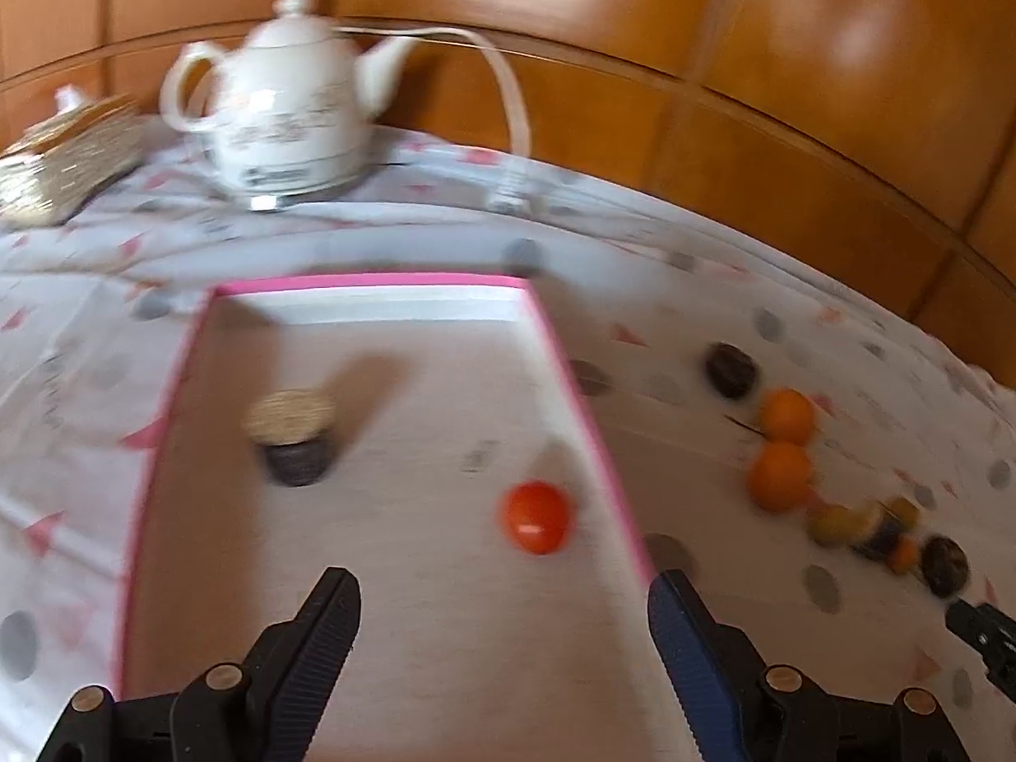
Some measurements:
> For a person facing the camera, which one is on their right, the fruit at (x=532, y=514) or the white teapot at (x=285, y=132)?
the white teapot
> Switching this landscape shot to portrait by rotating it 90 degrees to the left, is the fruit at (x=532, y=514) below or above the white teapot at (x=285, y=132)?
above
> Suppose a radar at the camera lens pinged once. Would the echo off the fruit at (x=532, y=514) arrive after the echo off the white teapot at (x=285, y=132)?
no
